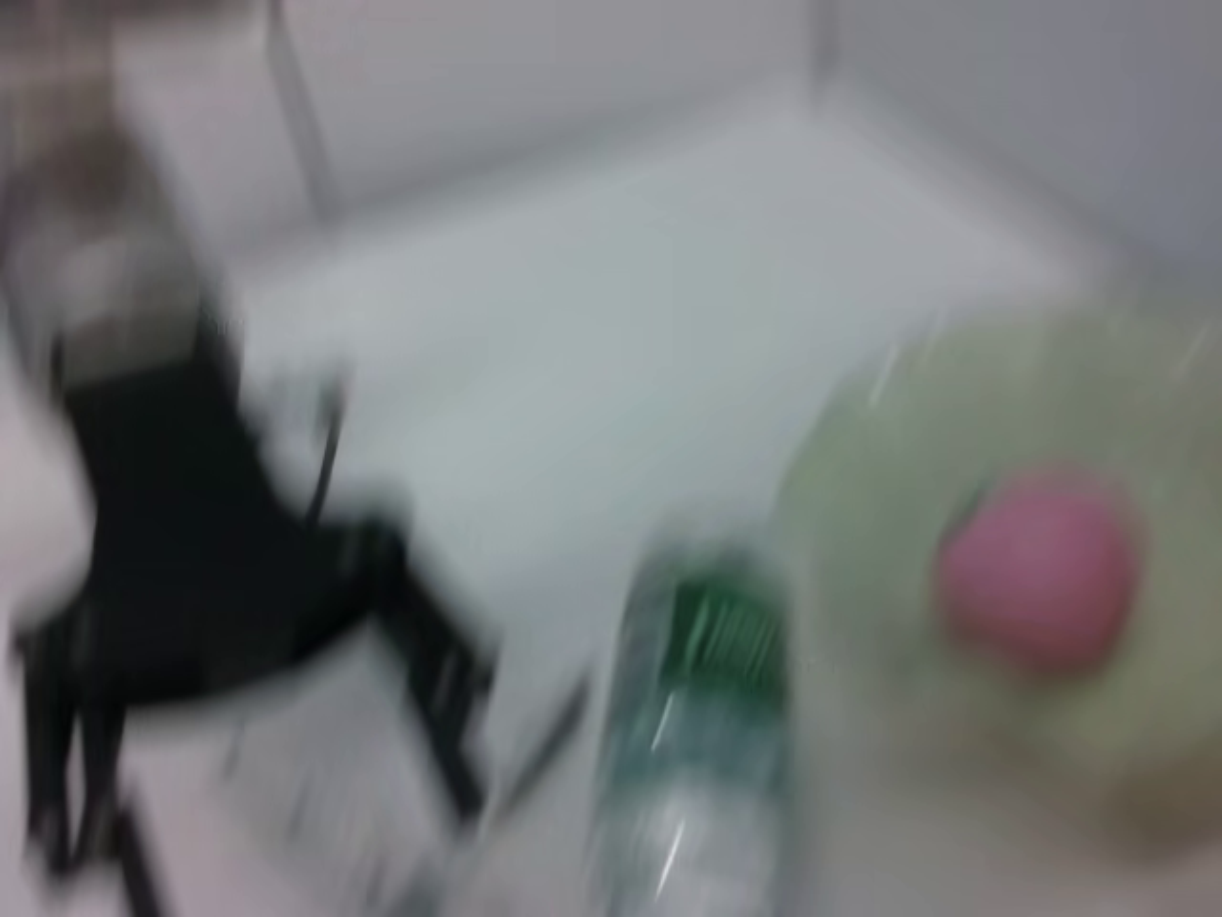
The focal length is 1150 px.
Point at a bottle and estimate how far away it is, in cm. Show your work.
Position in the image: (697, 765)
Endpoints: (602, 730), (791, 730)
Span in the image = 791 - 602 = 189 px
Actual span ≈ 6.0 cm
Distance from the camera = focal length · actual span / span in the image = 1150 · 6.0 / 189 = 36.5 cm
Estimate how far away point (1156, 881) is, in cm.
34.4
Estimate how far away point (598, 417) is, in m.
0.589
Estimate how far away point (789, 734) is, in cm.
37.3
